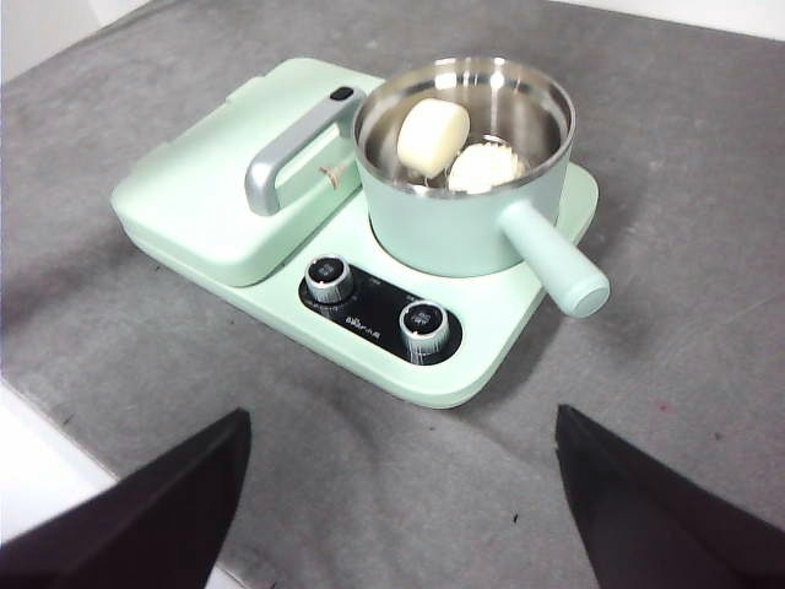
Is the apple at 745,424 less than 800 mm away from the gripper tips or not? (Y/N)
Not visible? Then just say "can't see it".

can't see it

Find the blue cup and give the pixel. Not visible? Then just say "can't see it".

can't see it

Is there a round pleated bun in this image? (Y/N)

Y

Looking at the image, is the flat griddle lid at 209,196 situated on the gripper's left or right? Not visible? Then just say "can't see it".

left

